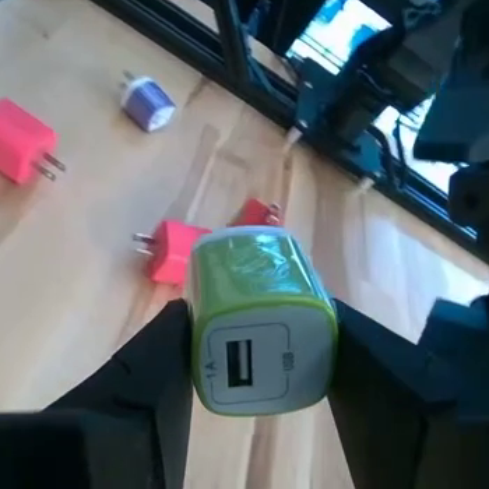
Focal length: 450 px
Operator: Suppose this picture is shown in a mirrored, selfie-style preview. Does the pink plug at 11,139 appear on the left or right side of the lavender plug at 143,101?
(A) left (B) right
Robot: B
Operator: With one ping from a sonar on the camera, would it pick up the echo off the lavender plug at 143,101 before the one off the pale green USB charger block at 263,316?
(A) yes (B) no
Robot: B
Operator: If the picture loses rows of pixels from its top, does the lavender plug at 143,101 outlast the pale green USB charger block at 263,316?
(A) no (B) yes
Robot: A
Operator: If things can only be pushed leftward in the camera's view, which of the pink plug at 11,139 or the lavender plug at 143,101 should be pushed to widen the gap between them?
(A) the lavender plug (B) the pink plug
Robot: B
Operator: Ranked by vertical place in the image, with rank 1 nearest the top edge, which of the pale green USB charger block at 263,316 or the pink plug at 11,139 has the lower-numbered rank?
(A) the pink plug (B) the pale green USB charger block
Robot: A
